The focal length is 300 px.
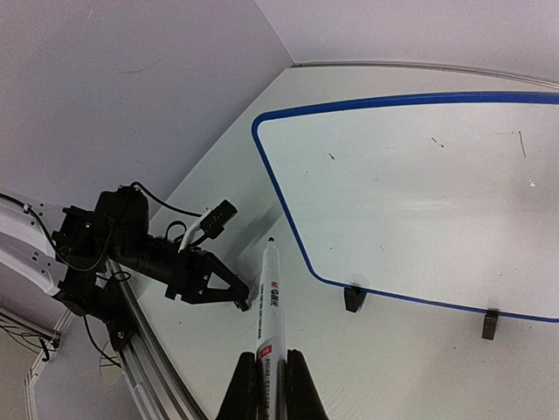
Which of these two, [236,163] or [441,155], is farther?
[236,163]

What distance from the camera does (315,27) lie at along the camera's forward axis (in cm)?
66.8

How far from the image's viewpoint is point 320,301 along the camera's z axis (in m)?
0.362

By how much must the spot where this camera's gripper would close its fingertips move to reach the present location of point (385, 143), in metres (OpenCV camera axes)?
(0.076, -0.098, 0.100)

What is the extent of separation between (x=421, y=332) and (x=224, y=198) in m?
0.437

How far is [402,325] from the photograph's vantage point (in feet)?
0.953

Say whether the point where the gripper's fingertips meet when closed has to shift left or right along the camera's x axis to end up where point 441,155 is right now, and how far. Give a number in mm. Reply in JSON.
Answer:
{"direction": "right", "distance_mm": 109}

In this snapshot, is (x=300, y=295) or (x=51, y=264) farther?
(x=51, y=264)

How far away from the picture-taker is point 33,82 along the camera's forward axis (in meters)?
0.463

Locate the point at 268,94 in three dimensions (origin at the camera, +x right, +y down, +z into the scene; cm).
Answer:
(-0.9, -31.3, 77.1)

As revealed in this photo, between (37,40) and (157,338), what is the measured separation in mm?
659

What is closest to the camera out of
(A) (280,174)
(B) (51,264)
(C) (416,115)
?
(C) (416,115)

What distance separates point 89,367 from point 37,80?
2.060ft

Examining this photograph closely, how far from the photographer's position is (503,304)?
21.7 centimetres

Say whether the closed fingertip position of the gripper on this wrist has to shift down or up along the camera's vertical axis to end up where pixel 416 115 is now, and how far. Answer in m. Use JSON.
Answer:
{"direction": "up", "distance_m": 0.111}

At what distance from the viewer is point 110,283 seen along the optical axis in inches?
23.83

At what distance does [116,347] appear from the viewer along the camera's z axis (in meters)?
0.479

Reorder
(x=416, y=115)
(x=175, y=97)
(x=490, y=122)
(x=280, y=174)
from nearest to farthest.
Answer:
1. (x=490, y=122)
2. (x=416, y=115)
3. (x=280, y=174)
4. (x=175, y=97)

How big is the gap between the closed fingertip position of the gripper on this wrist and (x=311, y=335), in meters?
0.269

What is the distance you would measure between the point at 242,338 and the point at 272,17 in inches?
31.38

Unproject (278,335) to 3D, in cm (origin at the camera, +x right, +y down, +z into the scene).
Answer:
(0.2, 4.4, 10.2)

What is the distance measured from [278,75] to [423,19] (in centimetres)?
48.1

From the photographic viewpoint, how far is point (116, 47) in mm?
556

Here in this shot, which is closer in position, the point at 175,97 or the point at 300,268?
the point at 300,268

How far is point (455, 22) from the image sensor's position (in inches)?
16.13

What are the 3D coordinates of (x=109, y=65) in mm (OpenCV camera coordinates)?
(-369, -332, 562)

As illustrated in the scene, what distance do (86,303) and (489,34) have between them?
887 mm
